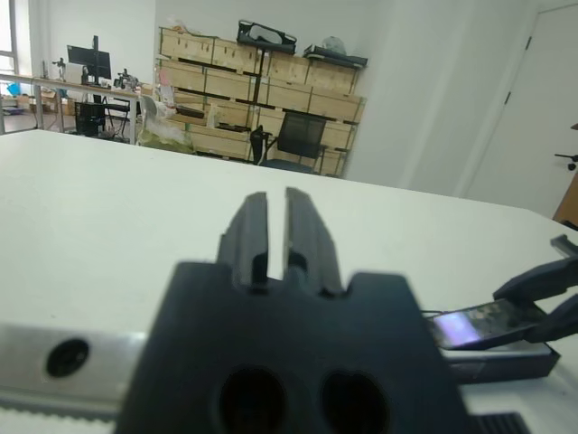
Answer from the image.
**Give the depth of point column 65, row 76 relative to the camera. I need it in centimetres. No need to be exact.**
Approximately 295 centimetres.

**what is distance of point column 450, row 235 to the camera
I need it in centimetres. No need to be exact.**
It's 45 centimetres away.

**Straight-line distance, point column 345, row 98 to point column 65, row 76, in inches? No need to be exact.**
Around 122 inches, point to point.

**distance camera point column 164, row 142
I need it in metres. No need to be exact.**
Roughly 2.24 metres.

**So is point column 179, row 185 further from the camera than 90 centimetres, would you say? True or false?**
false

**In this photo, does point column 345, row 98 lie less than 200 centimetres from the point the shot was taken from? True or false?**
false

